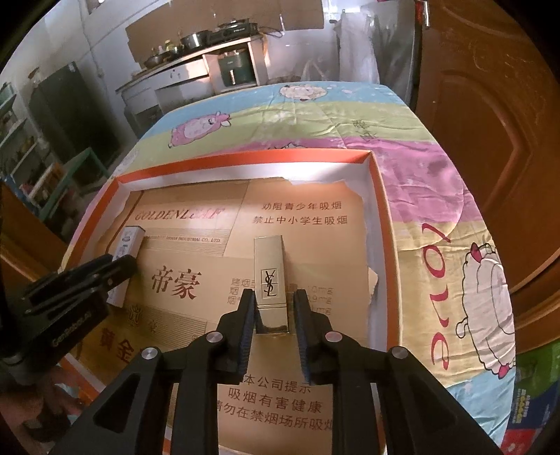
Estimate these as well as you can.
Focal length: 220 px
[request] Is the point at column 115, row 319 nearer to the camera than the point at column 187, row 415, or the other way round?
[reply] The point at column 187, row 415
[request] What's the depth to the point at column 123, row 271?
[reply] 0.139 meters
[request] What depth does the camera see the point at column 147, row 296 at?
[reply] 0.148 meters
